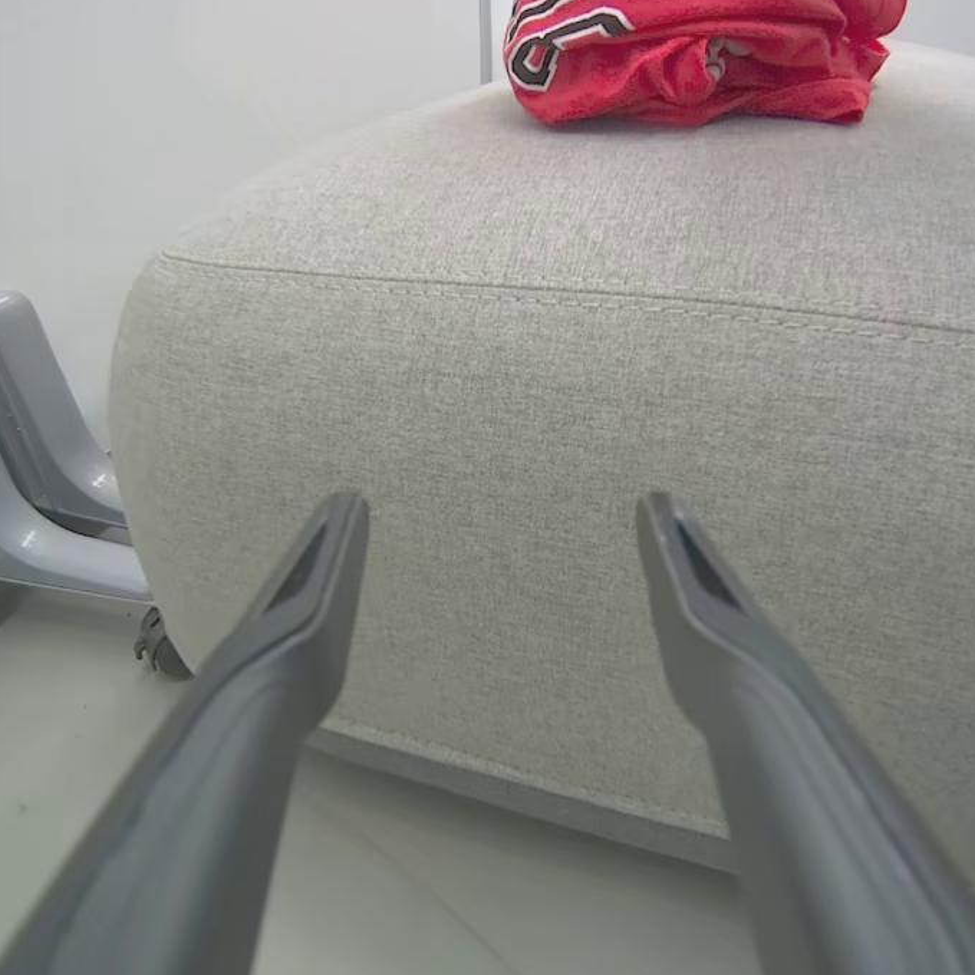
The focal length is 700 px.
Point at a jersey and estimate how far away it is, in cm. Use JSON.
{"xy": [695, 40], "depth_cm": 26.1}
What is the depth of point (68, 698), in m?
0.48
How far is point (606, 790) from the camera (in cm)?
29.4
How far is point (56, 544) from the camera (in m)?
0.50
